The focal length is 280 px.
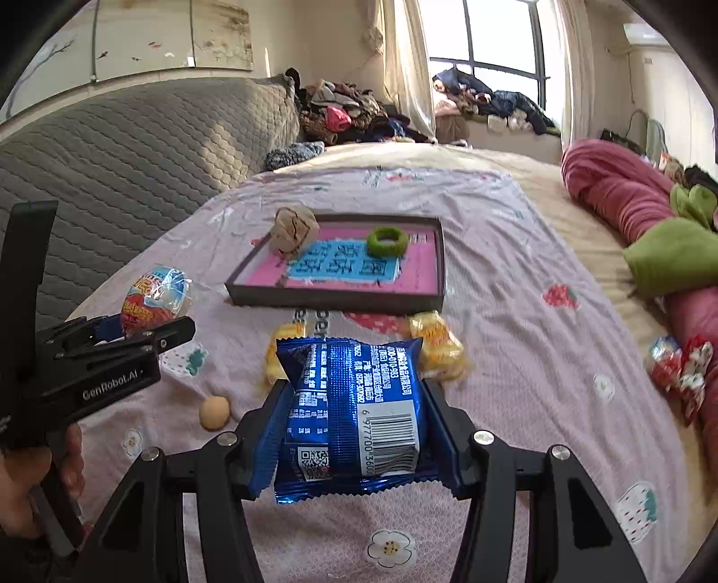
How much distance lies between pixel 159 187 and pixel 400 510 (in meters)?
0.990

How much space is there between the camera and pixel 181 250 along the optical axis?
1.749 feet

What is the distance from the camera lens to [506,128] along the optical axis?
1940 mm

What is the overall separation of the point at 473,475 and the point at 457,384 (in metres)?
0.188

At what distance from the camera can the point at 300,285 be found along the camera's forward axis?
0.391 meters

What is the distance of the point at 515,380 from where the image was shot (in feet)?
0.756

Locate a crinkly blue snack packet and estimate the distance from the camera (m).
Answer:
(354, 403), 0.099 m

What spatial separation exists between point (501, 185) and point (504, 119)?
219.8 cm

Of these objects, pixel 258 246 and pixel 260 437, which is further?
pixel 258 246

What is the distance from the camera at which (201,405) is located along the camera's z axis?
0.243 metres

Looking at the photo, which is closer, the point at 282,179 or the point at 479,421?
the point at 479,421

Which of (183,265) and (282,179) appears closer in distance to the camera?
(183,265)

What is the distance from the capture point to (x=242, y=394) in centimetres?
25.0

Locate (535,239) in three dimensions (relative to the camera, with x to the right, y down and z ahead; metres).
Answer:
(0.343, -0.142, 0.436)

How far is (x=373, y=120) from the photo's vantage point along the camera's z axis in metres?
1.580

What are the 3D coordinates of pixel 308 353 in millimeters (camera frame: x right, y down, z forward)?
(-20, 17, 115)

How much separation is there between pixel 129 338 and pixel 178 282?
6.6 cm

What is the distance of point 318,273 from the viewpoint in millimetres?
409
